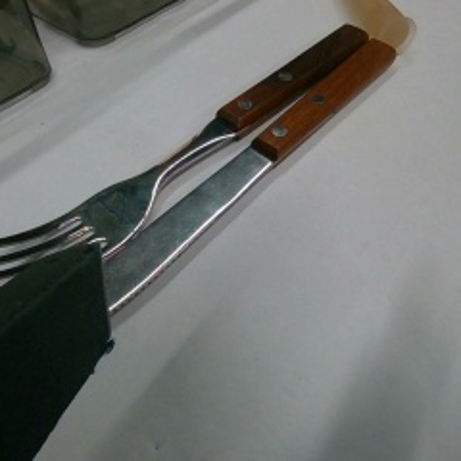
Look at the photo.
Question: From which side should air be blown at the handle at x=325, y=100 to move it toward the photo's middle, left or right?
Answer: right

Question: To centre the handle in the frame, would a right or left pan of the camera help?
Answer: right

